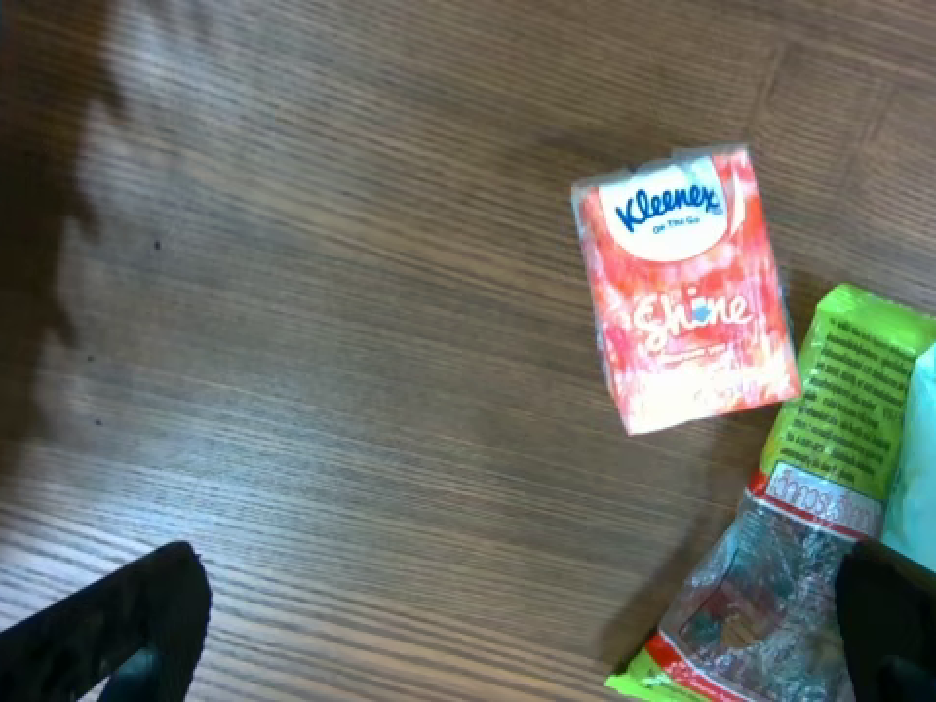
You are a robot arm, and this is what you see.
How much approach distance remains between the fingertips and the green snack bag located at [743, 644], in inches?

3.1 in

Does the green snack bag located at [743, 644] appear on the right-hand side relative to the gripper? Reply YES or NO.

YES

